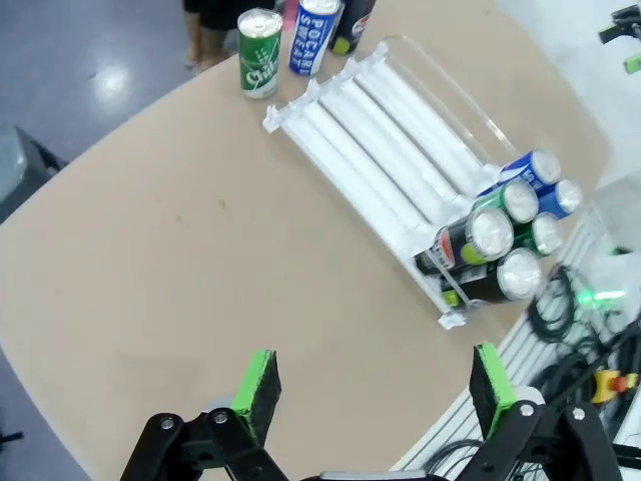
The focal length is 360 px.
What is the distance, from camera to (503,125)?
1.905ft

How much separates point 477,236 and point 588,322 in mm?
659

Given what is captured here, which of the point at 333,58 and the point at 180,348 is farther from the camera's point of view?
the point at 333,58

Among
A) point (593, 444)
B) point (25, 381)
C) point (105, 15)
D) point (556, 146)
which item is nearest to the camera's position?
point (593, 444)

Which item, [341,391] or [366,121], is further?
[366,121]

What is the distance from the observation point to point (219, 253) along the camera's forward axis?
1.420ft

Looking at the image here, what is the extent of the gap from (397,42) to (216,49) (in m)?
1.036

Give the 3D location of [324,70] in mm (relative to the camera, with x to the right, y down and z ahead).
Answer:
(9, -269, 522)

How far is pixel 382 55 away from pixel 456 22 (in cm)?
26.0

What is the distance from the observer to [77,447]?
0.337 meters

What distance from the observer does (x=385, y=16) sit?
1.904 ft

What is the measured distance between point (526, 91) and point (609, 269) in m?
0.472

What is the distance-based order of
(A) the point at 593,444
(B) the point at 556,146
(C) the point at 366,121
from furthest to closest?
(B) the point at 556,146 > (C) the point at 366,121 > (A) the point at 593,444

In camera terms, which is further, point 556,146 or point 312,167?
point 556,146

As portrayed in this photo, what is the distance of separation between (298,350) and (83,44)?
6.189 ft

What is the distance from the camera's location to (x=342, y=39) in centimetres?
49.8

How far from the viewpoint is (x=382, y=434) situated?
42.5 centimetres

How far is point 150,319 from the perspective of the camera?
1.305 feet

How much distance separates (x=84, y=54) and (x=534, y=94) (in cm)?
187.8

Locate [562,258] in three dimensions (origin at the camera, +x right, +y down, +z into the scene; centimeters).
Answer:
(56.9, 3.3, 71.6)

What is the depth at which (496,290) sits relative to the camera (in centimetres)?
35.5

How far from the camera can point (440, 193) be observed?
50.5cm

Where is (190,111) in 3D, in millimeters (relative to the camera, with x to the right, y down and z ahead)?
(-178, -184, 465)
